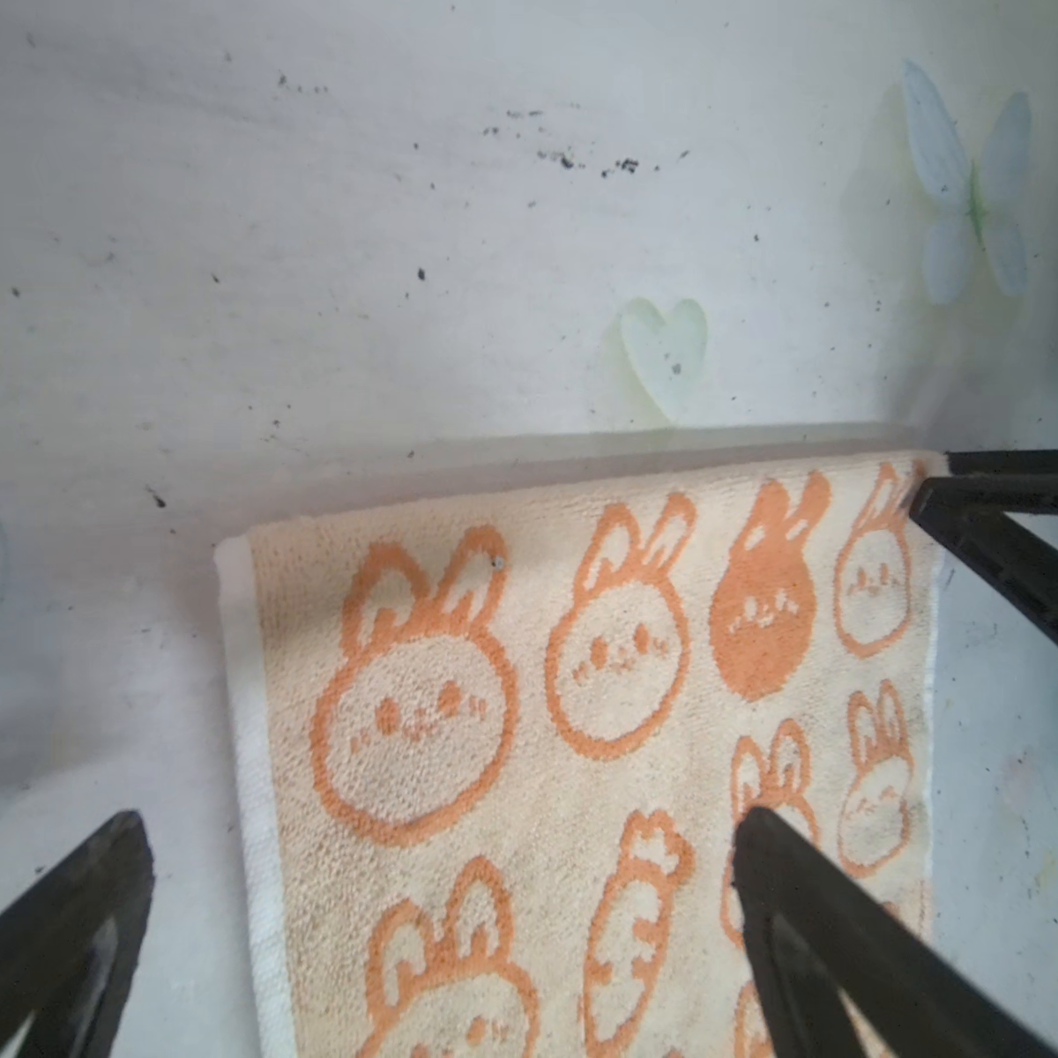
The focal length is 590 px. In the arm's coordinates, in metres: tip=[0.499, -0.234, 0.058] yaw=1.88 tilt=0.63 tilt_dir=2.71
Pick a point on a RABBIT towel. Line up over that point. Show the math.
RABBIT towel: at (529, 681)
Going straight down, the gripper lands at: (362, 757)
Gap right in the image ~ 0.042 m
Gap up in the image ~ 0.011 m
Image right, in the arm's axes = (cos(yaw), sin(yaw)) = (cos(1.88), sin(1.88)) = (-0.304, 0.953)
Image up, in the arm's axes = (-sin(yaw), cos(yaw)) = (-0.953, -0.304)
Move = gap right * image right + gap up * image up = 0.042 * (-0.304, 0.953) + 0.011 * (-0.953, -0.304) = (-0.023, 0.037) m
Goal = tip + move = (0.499, -0.234) + (-0.023, 0.037) = (0.476, -0.197) m
Length of the move = sqrt((-0.023)**2 + 0.037**2) = 0.044 m
Lined up before the move (within 0.02 m)? 0.044 >= 0.02, so no
